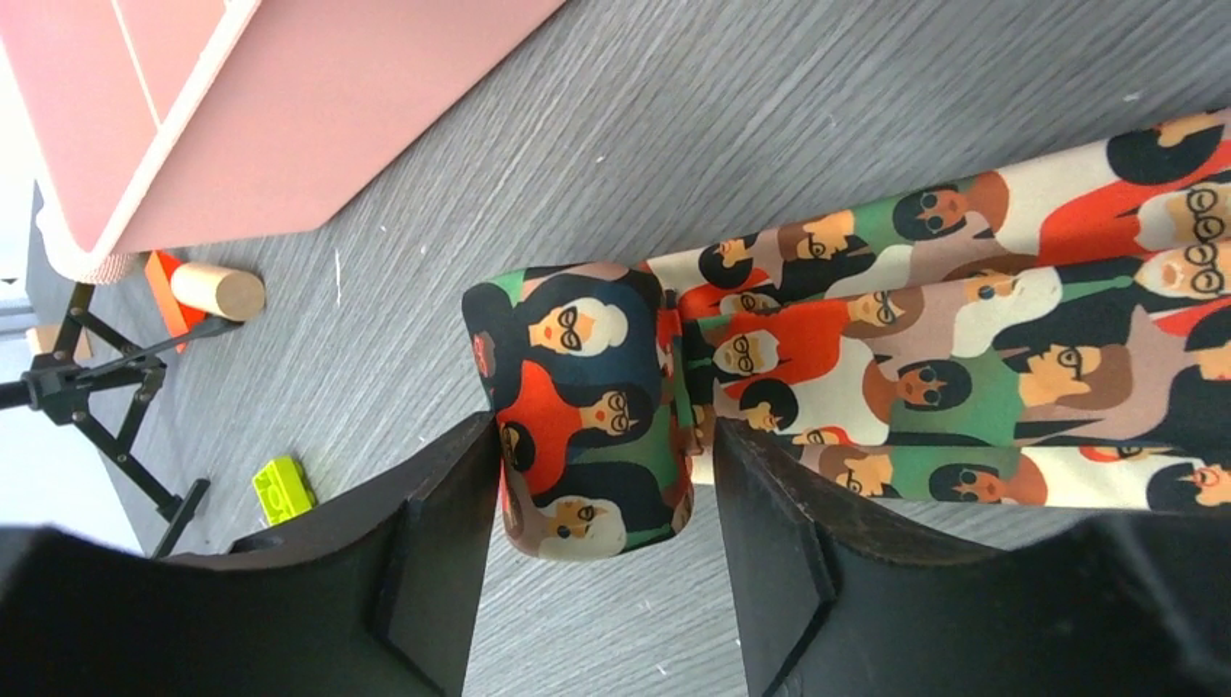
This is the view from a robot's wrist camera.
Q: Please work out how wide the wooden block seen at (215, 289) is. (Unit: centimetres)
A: 2.2 centimetres
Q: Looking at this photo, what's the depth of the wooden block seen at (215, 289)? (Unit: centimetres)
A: 29.3 centimetres
